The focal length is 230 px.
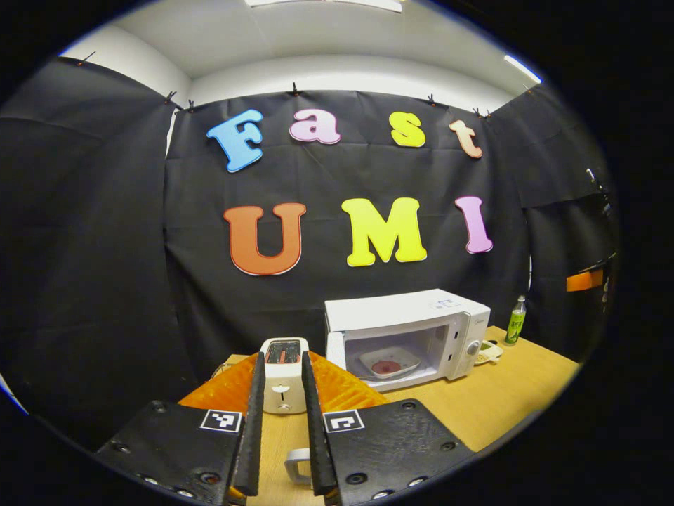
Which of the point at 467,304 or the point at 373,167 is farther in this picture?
the point at 373,167

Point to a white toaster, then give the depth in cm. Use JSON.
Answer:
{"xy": [282, 390], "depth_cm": 34.5}

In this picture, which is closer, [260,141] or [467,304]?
[467,304]

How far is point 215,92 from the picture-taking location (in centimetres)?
70.8

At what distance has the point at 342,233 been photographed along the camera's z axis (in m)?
0.793

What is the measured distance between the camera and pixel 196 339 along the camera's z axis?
66.3 cm

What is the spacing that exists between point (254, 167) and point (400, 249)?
2.139ft

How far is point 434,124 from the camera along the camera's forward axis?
2.929 ft

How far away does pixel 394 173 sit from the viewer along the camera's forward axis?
2.793 feet

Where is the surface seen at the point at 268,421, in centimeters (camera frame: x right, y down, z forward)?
(-12.2, 41.7, 34.0)

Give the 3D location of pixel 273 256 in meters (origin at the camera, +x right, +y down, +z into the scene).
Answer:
(-0.215, 0.012, 0.738)

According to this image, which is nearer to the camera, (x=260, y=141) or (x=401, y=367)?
(x=401, y=367)

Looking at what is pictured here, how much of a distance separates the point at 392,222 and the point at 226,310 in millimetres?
704

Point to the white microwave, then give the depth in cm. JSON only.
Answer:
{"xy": [405, 313], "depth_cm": 48.6}

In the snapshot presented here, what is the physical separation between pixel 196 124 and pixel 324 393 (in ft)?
3.673

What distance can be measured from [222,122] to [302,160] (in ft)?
1.377

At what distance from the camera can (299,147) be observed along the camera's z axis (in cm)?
79.2

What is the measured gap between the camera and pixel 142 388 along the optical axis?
1.374 ft

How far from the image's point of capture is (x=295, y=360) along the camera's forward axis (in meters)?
0.412
